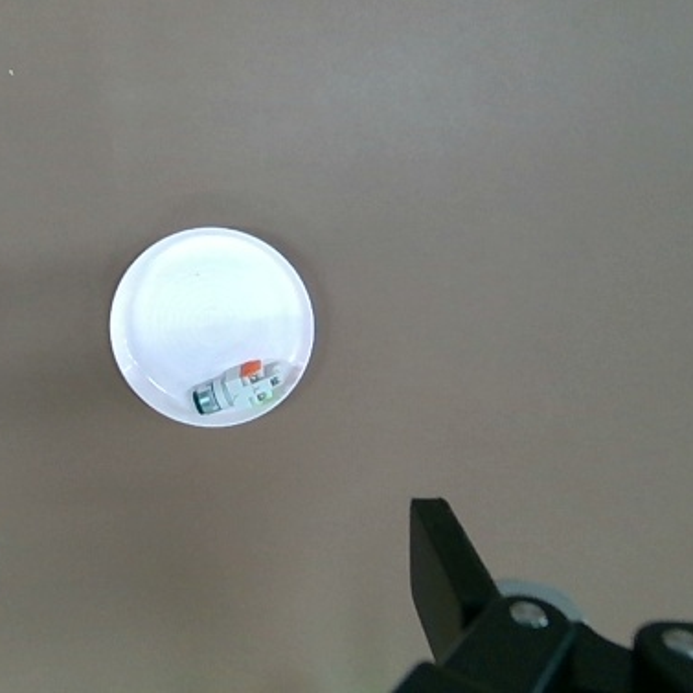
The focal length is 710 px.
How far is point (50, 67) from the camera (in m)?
0.63
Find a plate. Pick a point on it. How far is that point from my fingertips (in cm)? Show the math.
Where the fingertips would meet: at (202, 513), depth ≈ 16.4 cm
Plate: at (210, 302), depth ≈ 65.5 cm
Forward = object depth - fingertip depth = 65.5 - 16.4 = 49.1 cm
Right of the fingertips ≈ -2.5 cm
Down from the fingertips ≈ -1.6 cm
Straight-line distance = sqrt(forward^2 + right^2 + down^2) = sqrt(49.1^2 + (-2.5)^2 + (-1.6)^2) = 49.2 cm
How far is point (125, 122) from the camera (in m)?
0.64
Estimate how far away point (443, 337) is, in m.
0.66
